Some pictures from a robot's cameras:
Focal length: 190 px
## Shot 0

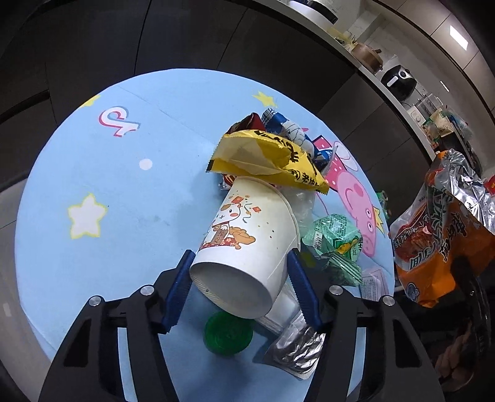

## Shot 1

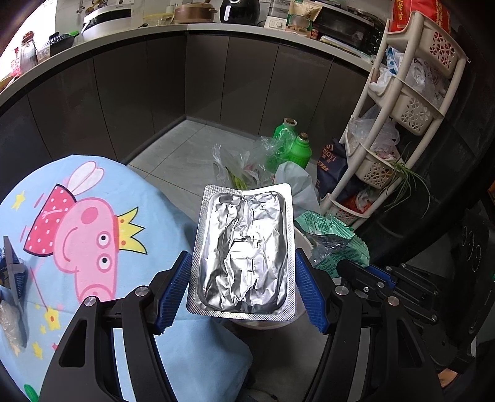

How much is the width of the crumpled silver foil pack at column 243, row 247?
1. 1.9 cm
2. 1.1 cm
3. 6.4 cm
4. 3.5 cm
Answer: 3. 6.4 cm
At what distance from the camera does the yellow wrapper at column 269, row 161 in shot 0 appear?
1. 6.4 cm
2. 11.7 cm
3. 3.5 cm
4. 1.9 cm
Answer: 2. 11.7 cm
